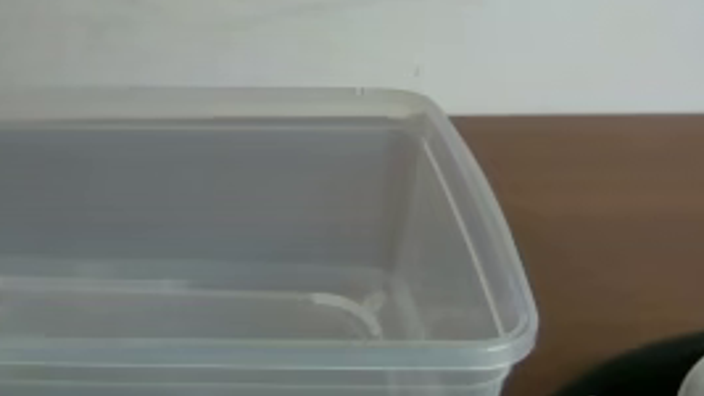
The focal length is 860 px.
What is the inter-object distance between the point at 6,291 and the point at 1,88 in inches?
9.37

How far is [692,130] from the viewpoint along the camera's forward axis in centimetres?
65.4

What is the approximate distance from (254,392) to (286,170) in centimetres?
18.3

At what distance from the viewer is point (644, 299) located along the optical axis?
455 mm

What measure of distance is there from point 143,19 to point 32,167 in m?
0.225

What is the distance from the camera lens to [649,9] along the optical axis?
637 mm

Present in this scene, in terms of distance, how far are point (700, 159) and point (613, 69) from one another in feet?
0.301

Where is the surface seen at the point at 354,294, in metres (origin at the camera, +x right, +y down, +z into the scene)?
(0.000, 0.047, 0.422)

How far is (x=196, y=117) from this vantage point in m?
0.385

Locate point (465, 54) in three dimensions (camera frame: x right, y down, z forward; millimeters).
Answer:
(77, -101, 634)

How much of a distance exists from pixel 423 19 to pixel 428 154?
0.273 m

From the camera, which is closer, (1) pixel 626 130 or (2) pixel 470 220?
(2) pixel 470 220

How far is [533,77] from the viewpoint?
649 millimetres

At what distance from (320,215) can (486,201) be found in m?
0.124

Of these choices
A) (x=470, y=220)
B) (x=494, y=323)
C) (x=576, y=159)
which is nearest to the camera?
(x=494, y=323)

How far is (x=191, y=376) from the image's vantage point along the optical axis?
0.728 ft

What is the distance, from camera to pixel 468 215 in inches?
12.34

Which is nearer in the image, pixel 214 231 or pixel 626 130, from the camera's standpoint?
pixel 214 231

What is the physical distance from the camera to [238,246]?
1.385 ft

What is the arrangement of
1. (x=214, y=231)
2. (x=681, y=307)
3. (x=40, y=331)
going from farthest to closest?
1. (x=681, y=307)
2. (x=214, y=231)
3. (x=40, y=331)

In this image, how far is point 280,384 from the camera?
0.227 metres

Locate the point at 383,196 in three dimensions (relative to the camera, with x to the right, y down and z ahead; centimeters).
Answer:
(1.3, 0.0, 40.7)

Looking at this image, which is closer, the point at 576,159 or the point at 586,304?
the point at 586,304
